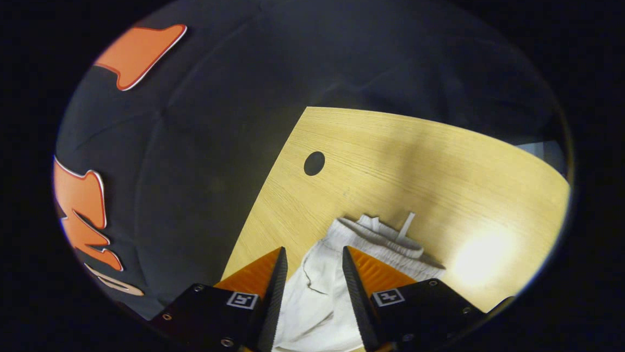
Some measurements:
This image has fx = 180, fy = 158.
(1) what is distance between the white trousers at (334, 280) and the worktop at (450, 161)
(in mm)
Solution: 222 millimeters.
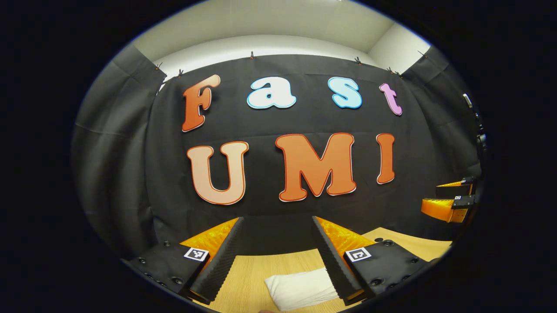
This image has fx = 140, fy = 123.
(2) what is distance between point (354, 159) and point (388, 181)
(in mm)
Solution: 293 millimeters.
